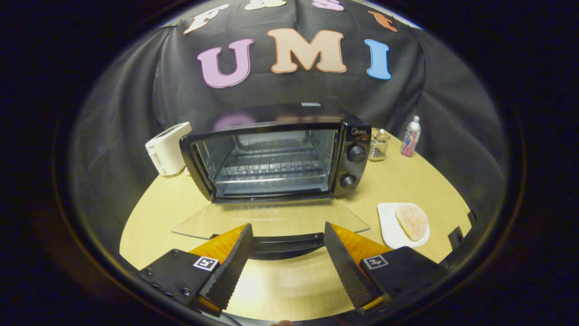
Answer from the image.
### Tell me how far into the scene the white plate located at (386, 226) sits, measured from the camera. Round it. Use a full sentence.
The distance between the lens and the white plate located at (386, 226) is 0.24 metres.

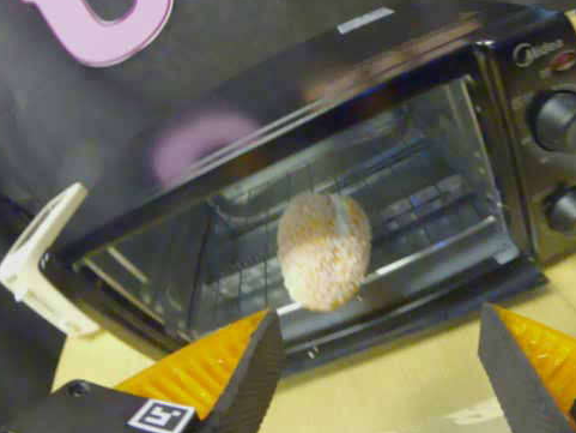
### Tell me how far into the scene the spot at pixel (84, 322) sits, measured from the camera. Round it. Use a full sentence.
The distance between the lens and the spot at pixel (84, 322) is 0.49 metres.

